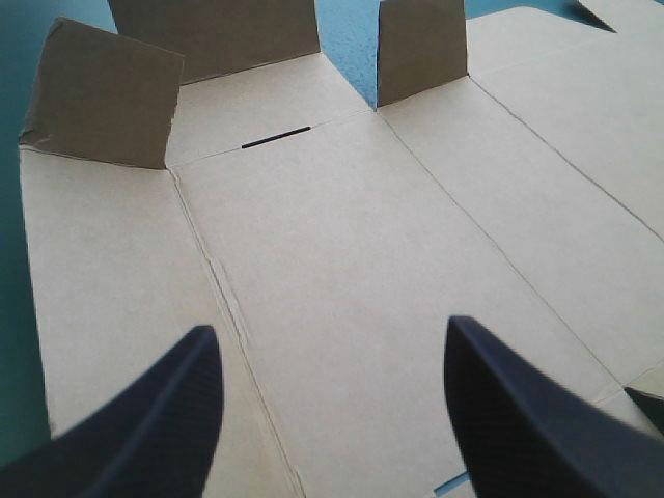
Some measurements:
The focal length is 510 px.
Question: Work out how far the spot at x=111, y=430 is from the spot at x=593, y=393. [cm] Return JSON.
Answer: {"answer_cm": 27.4}

Question: Work out how far the spot at x=176, y=33 is from the spot at x=122, y=102. [cm] Return JSON.
Answer: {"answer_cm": 11.1}

Question: Work out how far the spot at x=391, y=244 is from the spot at x=621, y=194. [cm] Return JSON.
Answer: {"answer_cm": 17.9}

Question: What's the distance from my viewpoint to the spot at x=621, y=194 (cm)? Return JSON.
Answer: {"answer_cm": 37.9}

Question: Camera-to-spot at x=176, y=33 range (cm)? Return JSON.
Answer: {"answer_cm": 43.8}

